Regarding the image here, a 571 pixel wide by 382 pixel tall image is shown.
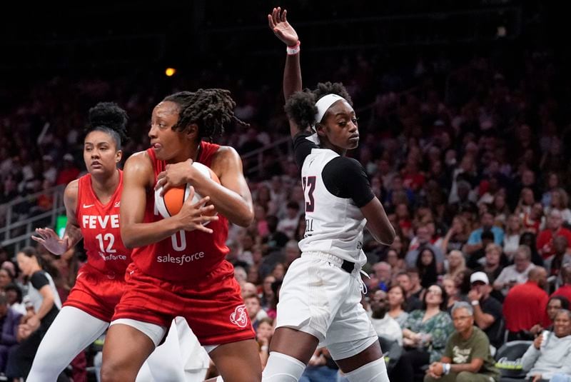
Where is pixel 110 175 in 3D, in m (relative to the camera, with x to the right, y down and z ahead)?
(-1.05, -0.09, 5.45)

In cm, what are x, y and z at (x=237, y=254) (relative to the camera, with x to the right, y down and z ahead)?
(-66, 87, 1235)

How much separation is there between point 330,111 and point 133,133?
13.0m

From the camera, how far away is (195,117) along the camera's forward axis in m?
4.39

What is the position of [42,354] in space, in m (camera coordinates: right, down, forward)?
(-1.37, 0.92, 5.11)

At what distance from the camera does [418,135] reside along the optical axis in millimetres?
13719

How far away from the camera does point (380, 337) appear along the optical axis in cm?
855

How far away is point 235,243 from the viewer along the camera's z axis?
41.8 ft

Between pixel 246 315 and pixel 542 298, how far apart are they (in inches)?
189

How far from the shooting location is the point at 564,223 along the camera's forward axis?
10.3 meters

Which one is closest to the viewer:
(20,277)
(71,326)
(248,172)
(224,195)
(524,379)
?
(224,195)

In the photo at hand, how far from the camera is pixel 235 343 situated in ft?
14.8

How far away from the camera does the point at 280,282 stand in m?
9.75

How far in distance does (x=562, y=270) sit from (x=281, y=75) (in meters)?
11.0

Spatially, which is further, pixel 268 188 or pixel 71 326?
pixel 268 188

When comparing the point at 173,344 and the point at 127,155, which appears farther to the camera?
the point at 127,155

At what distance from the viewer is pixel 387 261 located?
10750mm

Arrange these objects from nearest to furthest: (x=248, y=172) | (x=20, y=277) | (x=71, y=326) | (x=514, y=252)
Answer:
(x=71, y=326) < (x=514, y=252) < (x=20, y=277) < (x=248, y=172)

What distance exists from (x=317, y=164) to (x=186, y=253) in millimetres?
884

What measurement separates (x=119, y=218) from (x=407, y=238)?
690 cm

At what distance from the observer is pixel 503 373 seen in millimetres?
8203

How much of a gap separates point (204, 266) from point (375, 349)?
3.58ft

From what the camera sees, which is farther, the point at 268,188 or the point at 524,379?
the point at 268,188
